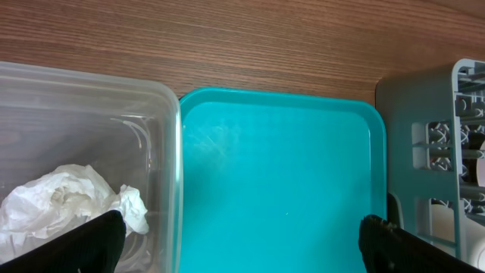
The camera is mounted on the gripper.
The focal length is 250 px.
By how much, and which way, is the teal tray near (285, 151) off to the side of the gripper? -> right 55 millimeters
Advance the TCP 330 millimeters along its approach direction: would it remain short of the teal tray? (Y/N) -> N
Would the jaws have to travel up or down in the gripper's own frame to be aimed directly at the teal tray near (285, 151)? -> down
